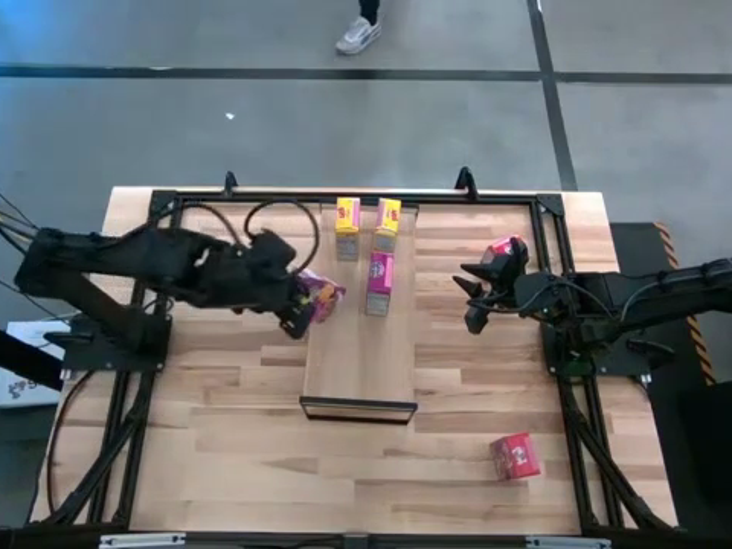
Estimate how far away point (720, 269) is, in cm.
72.1
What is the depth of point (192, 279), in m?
0.60
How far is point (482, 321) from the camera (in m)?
0.82
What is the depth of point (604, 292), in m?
0.74
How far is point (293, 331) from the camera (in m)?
0.66
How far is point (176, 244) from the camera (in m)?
0.56
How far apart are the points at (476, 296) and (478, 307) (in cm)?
3.6
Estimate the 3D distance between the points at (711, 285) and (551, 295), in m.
0.24
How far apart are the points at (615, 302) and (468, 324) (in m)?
0.22
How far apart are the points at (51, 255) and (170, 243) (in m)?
0.17
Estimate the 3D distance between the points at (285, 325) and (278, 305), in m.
0.03
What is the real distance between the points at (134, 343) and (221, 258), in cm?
43.4
